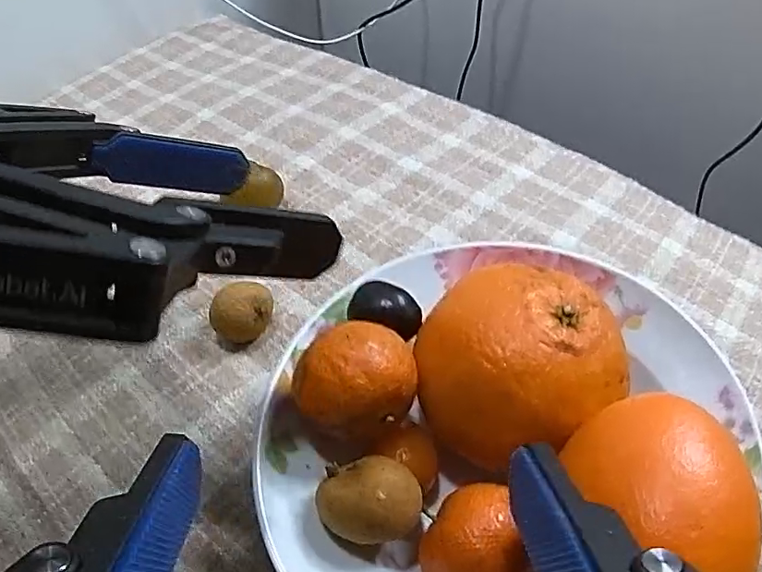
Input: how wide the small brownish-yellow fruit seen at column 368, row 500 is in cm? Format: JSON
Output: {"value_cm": 3.1}
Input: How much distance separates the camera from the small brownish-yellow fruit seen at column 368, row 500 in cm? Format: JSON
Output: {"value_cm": 15.0}
